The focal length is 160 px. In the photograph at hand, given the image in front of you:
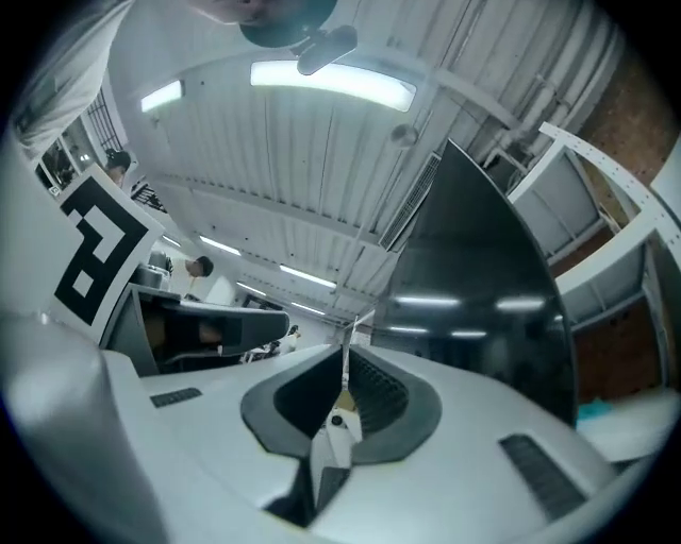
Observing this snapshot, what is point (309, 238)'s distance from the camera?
103.35 inches

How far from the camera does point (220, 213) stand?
8.326 ft

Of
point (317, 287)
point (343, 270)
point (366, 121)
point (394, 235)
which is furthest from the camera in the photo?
point (317, 287)

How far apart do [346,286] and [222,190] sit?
3.111 metres

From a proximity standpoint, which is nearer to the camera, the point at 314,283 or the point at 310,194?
the point at 310,194

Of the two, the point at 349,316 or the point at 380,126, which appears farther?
the point at 349,316

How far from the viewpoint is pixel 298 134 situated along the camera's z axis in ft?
4.267

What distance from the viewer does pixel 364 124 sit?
1130mm

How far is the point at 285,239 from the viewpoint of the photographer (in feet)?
9.177

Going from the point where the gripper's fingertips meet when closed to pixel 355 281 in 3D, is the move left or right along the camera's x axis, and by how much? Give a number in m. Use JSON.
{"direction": "right", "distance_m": 0.274}

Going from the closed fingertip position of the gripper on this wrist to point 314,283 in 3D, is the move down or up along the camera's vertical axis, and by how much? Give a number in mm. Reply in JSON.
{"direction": "down", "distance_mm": 294}

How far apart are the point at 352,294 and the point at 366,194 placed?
2.627 metres

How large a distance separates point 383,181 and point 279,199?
1.421 meters

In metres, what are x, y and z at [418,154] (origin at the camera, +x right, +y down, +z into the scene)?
(0.699, -1.068, 1.232)

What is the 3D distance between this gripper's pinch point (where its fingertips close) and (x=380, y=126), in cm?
167.8

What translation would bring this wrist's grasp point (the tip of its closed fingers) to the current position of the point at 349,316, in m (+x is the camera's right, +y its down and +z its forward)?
(0.202, 1.479, 4.990)

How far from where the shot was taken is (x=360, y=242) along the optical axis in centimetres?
218.5

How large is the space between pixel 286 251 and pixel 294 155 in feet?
6.288

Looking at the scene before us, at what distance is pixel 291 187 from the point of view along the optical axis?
6.159 feet

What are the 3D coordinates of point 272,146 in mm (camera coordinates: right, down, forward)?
(-778, -1359, 1435)

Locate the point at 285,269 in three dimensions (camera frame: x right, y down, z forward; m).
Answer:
(-1.351, 0.007, 3.634)

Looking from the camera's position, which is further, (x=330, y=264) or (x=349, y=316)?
(x=349, y=316)

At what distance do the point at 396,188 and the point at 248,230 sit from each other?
267.9cm

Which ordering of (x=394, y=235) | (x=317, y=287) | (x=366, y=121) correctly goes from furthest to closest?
(x=317, y=287)
(x=394, y=235)
(x=366, y=121)

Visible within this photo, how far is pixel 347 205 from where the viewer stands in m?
1.932

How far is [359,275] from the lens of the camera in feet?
10.588

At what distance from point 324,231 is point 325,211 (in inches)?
10.45
